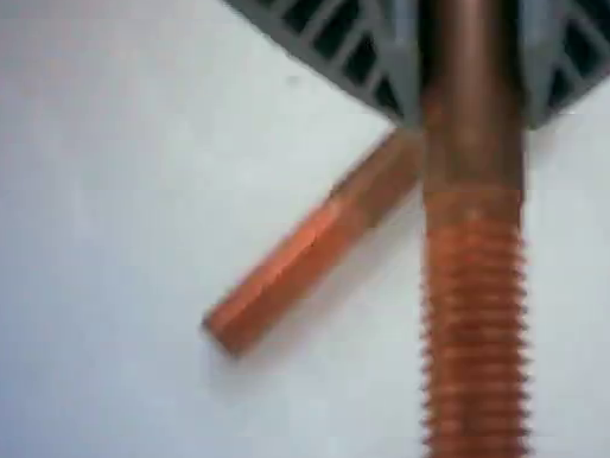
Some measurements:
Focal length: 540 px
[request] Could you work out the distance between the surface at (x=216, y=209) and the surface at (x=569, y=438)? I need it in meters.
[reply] 0.190 m.
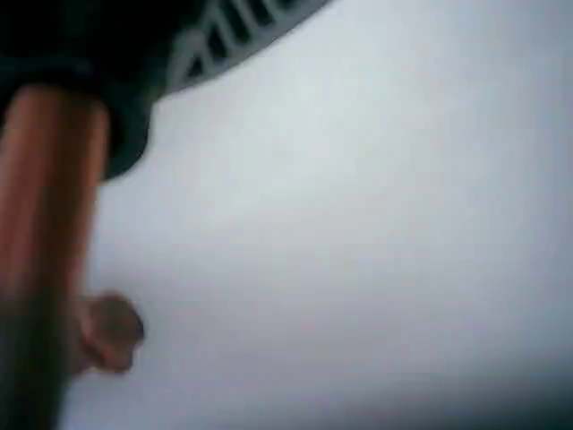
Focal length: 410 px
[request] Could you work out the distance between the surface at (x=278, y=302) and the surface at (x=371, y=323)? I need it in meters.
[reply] 0.048 m.
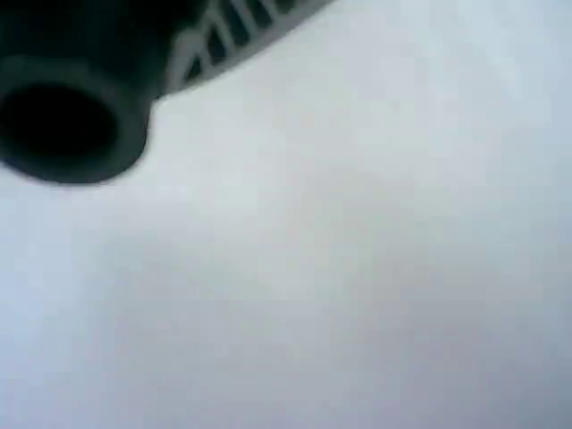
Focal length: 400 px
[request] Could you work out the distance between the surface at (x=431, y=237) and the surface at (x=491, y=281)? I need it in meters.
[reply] 0.042 m.
